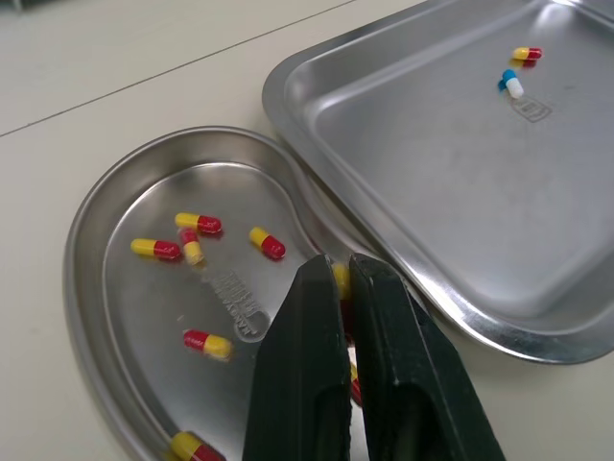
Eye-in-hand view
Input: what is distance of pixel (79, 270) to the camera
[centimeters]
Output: 15.7 cm.
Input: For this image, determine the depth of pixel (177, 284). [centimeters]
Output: 16.5 cm.
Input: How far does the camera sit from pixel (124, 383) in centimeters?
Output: 13.8 cm.
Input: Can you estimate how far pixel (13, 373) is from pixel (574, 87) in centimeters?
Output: 34.2 cm.
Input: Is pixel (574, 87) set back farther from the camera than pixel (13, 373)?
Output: Yep.
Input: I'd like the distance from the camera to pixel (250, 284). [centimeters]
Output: 16.7 cm.
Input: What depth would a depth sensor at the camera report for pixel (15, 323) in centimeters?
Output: 15.3 cm.
